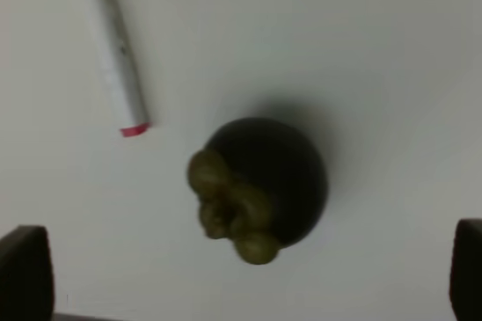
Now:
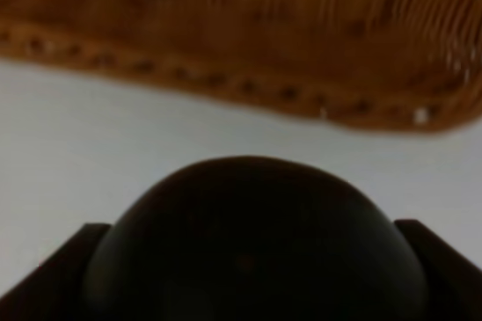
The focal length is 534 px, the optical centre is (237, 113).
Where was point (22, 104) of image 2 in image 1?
out of view
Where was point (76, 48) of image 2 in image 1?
out of view
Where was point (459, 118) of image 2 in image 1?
out of view
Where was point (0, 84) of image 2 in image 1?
out of view
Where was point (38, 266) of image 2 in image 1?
on the gripper
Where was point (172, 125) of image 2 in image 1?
out of view
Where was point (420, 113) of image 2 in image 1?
out of view
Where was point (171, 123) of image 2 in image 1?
out of view
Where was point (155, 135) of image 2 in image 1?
out of view
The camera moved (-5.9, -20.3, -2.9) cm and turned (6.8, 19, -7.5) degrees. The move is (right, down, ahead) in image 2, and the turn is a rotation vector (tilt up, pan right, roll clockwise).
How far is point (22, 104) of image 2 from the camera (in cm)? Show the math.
Same point in image 1: out of view, so can't triangulate
Depth: about 26.4 cm
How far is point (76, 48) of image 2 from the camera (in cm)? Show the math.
Same point in image 1: out of view, so can't triangulate
Depth: about 21.1 cm
